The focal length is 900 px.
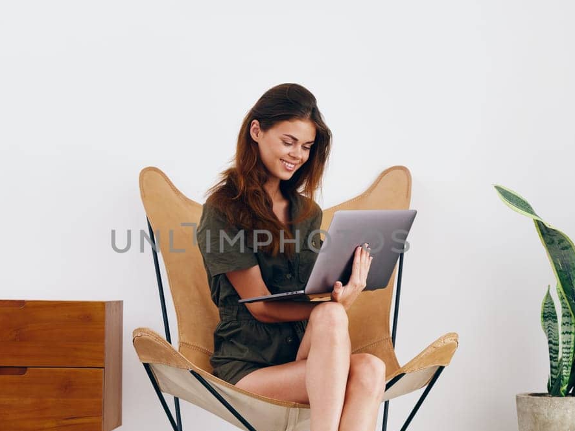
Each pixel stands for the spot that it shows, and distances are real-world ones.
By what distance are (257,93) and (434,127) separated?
0.56 meters

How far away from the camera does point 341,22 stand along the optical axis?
112 inches

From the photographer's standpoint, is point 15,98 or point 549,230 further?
point 15,98

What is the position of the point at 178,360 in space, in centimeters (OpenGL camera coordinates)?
(-24, -32, -196)

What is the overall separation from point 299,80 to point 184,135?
15.7 inches

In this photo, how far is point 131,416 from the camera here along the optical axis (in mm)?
2723

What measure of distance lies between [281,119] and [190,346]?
2.17ft

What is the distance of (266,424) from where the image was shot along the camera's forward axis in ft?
6.97

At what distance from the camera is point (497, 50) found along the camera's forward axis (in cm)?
283

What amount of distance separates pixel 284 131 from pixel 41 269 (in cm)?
99

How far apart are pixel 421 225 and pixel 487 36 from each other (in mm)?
623

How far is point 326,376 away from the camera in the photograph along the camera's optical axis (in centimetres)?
194

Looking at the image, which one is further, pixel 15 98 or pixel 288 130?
pixel 15 98

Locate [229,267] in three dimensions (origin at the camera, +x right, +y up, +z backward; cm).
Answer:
(-14, -13, -219)

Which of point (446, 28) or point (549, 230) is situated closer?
point (549, 230)

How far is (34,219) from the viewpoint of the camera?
9.15 ft

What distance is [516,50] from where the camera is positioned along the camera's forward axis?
2.83 metres

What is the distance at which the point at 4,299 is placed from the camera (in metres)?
2.52

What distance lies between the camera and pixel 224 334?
232cm

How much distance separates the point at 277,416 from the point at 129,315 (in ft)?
2.80

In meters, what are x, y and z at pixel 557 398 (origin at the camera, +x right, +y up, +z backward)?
(0.70, -0.48, -2.36)
